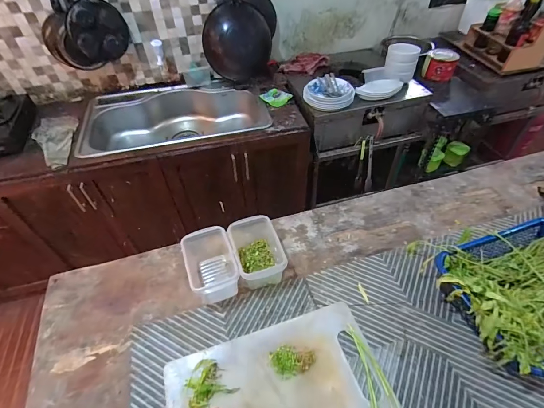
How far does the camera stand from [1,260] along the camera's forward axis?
1564 mm

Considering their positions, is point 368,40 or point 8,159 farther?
point 368,40

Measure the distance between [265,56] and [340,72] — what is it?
0.42 meters

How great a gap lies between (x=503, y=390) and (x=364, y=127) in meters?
1.12

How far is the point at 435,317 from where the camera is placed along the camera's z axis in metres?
0.66

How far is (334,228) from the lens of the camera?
83.7 centimetres

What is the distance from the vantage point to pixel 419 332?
2.101ft

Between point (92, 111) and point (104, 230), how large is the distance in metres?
0.59

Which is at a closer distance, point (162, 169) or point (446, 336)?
point (446, 336)

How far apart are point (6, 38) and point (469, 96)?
2.23 metres

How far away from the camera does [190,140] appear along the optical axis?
4.342 feet

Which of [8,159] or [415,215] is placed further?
[8,159]

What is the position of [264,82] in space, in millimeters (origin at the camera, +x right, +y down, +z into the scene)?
(-39, -628, 1583)

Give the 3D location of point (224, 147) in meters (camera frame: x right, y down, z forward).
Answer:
(-0.205, -0.240, 1.315)

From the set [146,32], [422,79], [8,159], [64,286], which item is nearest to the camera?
[64,286]

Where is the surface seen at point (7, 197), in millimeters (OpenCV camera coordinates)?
(-1131, -30, 1311)

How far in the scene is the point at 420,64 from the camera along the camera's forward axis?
1.60m

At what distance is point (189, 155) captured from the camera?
134.1 centimetres

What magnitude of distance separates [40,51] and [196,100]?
732 mm

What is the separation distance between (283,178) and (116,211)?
0.82m

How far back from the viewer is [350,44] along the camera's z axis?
1.75 metres

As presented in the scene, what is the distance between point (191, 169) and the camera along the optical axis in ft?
4.57

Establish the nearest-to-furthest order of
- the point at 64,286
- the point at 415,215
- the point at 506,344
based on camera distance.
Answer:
the point at 506,344, the point at 64,286, the point at 415,215
